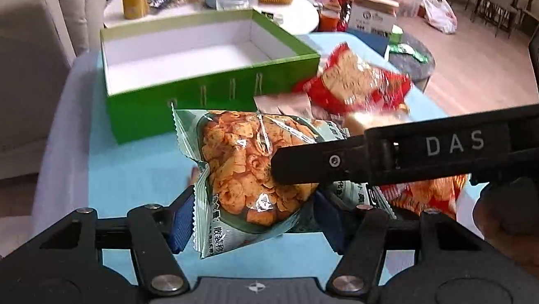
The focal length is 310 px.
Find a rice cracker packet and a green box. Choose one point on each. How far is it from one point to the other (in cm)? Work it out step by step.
Rice cracker packet: pixel (241, 208), depth ≈ 12.6 cm
Green box: pixel (214, 60), depth ≈ 50.7 cm
Offset across the image ≈ 15.2 cm
Depth offset = 50.7 - 12.6 = 38.1 cm
Distance = √(offset across the image² + depth offset²) = √(15.2² + 38.1²) = 41.0 cm
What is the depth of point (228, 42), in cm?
55.0
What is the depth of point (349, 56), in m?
0.400
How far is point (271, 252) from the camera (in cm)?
25.1
